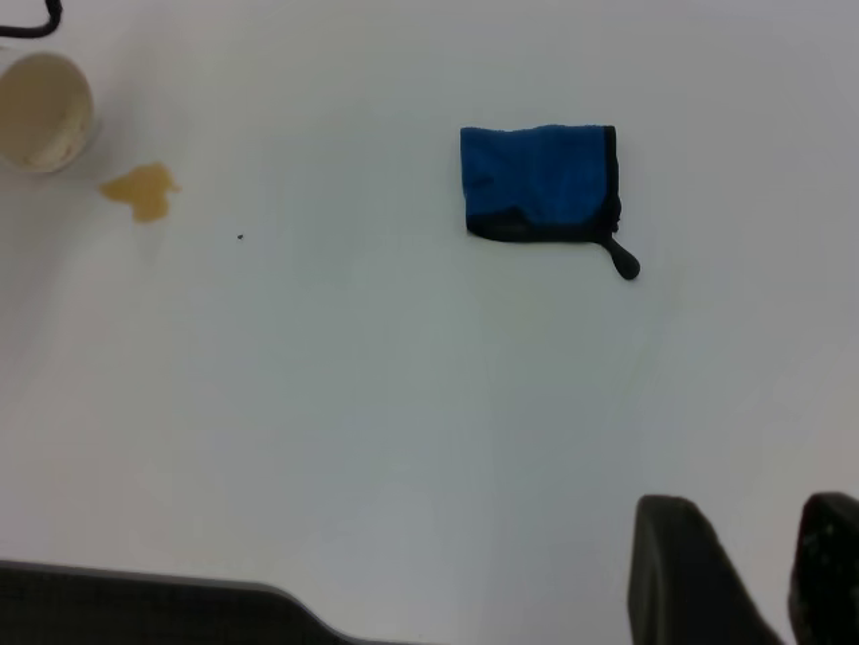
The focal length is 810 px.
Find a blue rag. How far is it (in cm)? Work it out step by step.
Position in the image: (541, 184)
Edge pixels: (466, 206), (619, 201)
Apparent size = sqrt((619 - 466)^2 + (206 - 201)^2) = 153 px
True size: about 11.1 cm
Depth = focal length * true size / apparent size = 810 * 11.1 / 153 = 58.8 cm
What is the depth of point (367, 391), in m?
0.526
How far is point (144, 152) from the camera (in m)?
0.630
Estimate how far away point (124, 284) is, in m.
0.569
